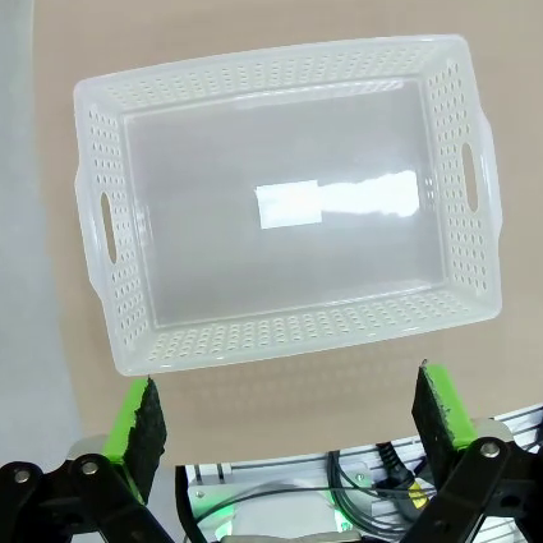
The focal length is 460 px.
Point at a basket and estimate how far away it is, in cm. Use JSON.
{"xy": [274, 58], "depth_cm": 30.7}
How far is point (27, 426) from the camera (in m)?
1.189
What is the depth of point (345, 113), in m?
0.378
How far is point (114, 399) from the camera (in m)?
0.391
